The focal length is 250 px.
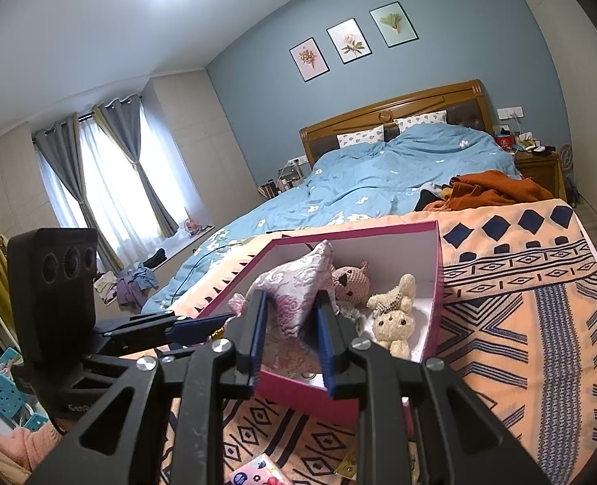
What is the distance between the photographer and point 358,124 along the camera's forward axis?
6.352 ft

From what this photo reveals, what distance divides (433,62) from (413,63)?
16.9 cm

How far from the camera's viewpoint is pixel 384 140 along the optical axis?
5.860 ft

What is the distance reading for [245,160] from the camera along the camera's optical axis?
9.714 feet

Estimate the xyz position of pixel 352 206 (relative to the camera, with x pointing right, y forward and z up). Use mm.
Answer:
(208, 932, 137)

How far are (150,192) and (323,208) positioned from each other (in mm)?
1983

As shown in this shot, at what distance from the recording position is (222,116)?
105.89 inches

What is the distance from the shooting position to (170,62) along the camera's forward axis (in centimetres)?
191.5

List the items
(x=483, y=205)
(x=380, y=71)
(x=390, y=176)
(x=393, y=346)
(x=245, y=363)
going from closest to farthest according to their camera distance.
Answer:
1. (x=245, y=363)
2. (x=393, y=346)
3. (x=483, y=205)
4. (x=390, y=176)
5. (x=380, y=71)

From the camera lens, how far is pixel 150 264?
82.65 inches

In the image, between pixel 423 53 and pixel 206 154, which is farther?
pixel 206 154

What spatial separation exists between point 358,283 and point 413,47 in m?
2.068

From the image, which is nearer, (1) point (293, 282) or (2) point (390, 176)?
(1) point (293, 282)

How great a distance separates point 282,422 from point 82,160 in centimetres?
270.9

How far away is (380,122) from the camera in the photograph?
1.818m

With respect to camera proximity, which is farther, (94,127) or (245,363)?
(94,127)

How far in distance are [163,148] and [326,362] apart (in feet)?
9.625

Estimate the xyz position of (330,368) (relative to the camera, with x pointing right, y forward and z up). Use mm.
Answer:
(10, 70, -40)

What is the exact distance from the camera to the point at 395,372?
62 millimetres

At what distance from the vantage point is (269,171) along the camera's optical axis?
2841 millimetres

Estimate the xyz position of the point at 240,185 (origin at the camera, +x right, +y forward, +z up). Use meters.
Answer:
(-0.694, 2.882, 0.689)

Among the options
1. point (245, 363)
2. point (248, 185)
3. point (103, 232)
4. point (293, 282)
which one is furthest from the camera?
point (248, 185)

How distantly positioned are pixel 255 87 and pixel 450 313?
2.800m
